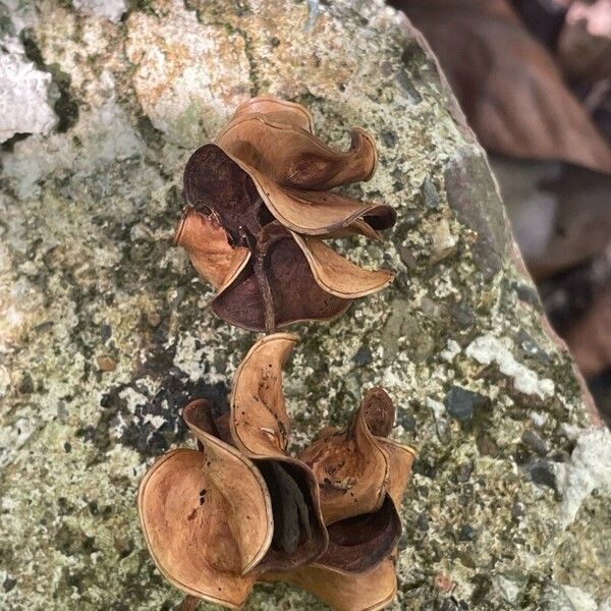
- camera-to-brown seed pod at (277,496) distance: 11.3 in.
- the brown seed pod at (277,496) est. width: 2.4 in.
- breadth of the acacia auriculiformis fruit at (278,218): 2.1 in.
